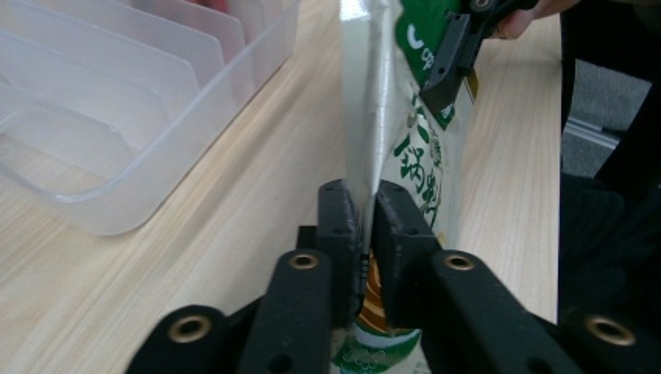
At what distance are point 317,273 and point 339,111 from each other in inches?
8.12

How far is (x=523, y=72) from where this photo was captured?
0.312m

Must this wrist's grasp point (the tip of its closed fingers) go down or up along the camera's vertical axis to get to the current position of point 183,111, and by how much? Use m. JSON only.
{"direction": "up", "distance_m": 0.047}

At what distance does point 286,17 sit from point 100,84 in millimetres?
131

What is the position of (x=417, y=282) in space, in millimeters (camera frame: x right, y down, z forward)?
(20, 22, 78)

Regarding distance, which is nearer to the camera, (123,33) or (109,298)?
(109,298)

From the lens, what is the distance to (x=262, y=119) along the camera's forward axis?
0.248m

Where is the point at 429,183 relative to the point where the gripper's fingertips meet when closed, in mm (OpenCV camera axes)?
(33, -9, 31)

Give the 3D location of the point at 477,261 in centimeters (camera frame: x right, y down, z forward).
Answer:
(3.1, 1.5, 7.1)

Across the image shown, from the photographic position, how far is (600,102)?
131.5 cm

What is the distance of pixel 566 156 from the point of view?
112.9 centimetres

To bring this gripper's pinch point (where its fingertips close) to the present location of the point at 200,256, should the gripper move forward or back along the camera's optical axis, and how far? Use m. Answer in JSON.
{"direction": "forward", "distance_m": 0.072}

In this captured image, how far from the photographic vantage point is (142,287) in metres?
0.173

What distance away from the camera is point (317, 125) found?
24.9cm

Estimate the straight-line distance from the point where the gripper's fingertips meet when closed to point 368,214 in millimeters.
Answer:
18

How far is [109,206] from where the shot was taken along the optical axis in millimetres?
157

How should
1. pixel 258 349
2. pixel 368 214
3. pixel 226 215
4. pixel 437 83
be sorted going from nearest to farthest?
1. pixel 258 349
2. pixel 368 214
3. pixel 437 83
4. pixel 226 215

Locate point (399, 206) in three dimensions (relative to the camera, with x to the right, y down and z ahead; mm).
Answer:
(18, 5, 89)

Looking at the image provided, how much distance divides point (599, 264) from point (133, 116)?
341 millimetres

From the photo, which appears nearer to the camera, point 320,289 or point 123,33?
point 320,289

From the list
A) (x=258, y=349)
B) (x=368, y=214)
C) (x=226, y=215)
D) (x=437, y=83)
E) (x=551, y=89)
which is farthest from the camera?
(x=551, y=89)

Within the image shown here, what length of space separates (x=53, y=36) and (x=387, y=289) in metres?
0.245

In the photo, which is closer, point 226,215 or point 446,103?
point 446,103

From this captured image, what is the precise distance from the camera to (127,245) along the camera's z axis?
185mm

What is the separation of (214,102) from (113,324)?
12.8cm

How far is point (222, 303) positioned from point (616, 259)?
0.958 ft

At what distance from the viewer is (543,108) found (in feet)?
0.936
